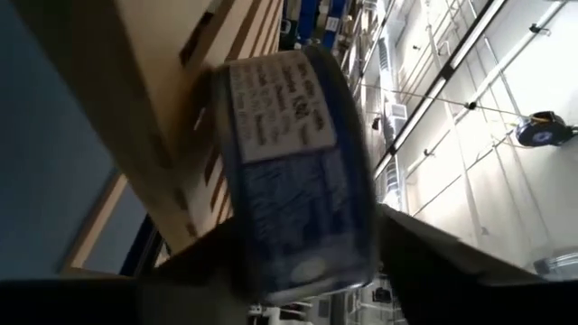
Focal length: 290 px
Please compare point x=514, y=67 and point x=352, y=130 and say which is nearer to the camera.
Point x=352, y=130.
How far is the blue-labelled can seen at x=298, y=171 from where the picture was taken, in centimeters?
About 7 centimetres.
i need the depth for point x=529, y=128
Measure in centimeters.
About 256 centimetres.
What depth does the camera see point x=183, y=142 at, in centimeters?
About 9 centimetres.
Point x=261, y=296 — depth, in centimeters?
About 8 centimetres.
Please tell me whether point x=409, y=41 or point x=24, y=247 is farther from the camera.
Point x=409, y=41.
